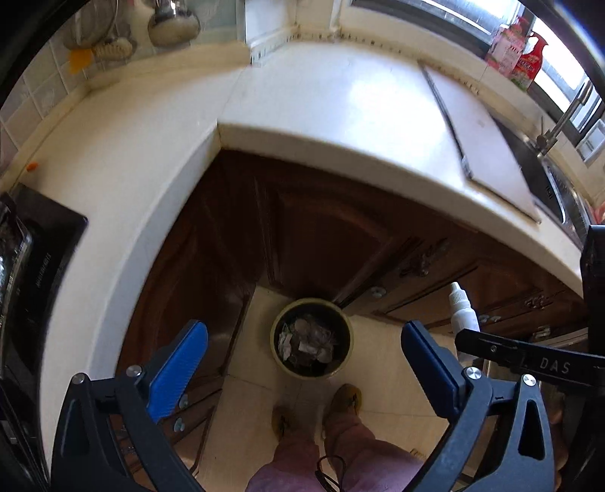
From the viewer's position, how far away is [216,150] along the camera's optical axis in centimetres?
23.4

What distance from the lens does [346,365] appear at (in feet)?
2.691

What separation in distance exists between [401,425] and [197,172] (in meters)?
1.085

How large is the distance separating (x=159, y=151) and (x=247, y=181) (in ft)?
0.479

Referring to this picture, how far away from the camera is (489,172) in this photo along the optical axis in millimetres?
218

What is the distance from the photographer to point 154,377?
0.063 m

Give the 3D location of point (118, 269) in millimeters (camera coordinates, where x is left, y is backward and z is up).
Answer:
(145, -143, -10)

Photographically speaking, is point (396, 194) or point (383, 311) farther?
point (383, 311)

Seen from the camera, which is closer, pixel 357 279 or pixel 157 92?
pixel 157 92

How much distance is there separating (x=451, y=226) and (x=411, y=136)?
0.124 m

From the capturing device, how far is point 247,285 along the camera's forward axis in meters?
0.724

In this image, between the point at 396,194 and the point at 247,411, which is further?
the point at 247,411

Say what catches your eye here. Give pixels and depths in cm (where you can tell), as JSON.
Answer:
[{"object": "bin", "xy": [312, 337], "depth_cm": 74.8}, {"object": "cardboard sheet", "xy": [480, 132], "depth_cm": 26.7}, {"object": "black stove", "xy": [33, 257]}, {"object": "cream countertop", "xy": [303, 98], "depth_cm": 24.1}, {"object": "sink", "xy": [548, 178]}]

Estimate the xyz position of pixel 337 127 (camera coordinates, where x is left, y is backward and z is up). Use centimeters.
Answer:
(-4.0, -22.0, 13.8)

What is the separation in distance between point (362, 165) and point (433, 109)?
21.8 centimetres

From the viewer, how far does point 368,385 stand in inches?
31.23

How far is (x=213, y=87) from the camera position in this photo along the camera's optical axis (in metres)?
0.247

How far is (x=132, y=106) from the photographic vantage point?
23.4 cm
